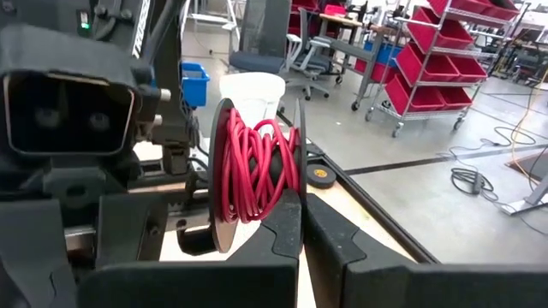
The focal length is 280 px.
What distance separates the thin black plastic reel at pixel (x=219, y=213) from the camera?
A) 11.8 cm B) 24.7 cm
A
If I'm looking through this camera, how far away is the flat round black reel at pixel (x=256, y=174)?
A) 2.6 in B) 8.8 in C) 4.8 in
C
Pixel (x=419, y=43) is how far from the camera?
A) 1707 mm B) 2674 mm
B
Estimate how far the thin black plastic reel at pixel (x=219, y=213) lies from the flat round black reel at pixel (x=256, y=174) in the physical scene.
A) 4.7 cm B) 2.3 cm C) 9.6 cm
B
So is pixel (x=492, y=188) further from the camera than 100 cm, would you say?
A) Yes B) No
A
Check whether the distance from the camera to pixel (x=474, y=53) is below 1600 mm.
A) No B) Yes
A
